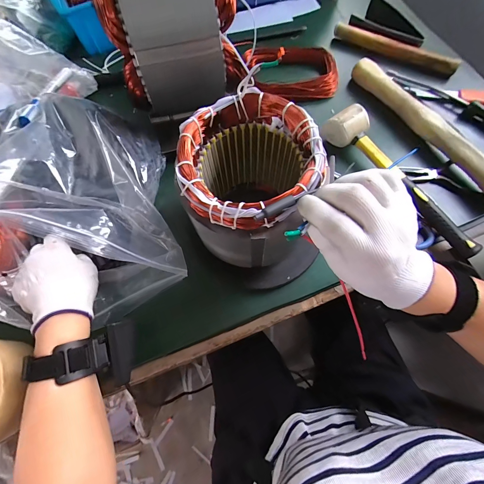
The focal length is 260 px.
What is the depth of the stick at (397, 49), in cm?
48.6
